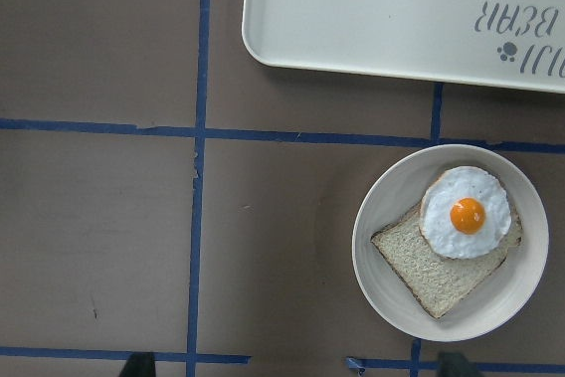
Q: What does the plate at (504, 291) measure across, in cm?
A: Around 20 cm, I'd say.
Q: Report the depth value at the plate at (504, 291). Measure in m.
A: Roughly 0.48 m.
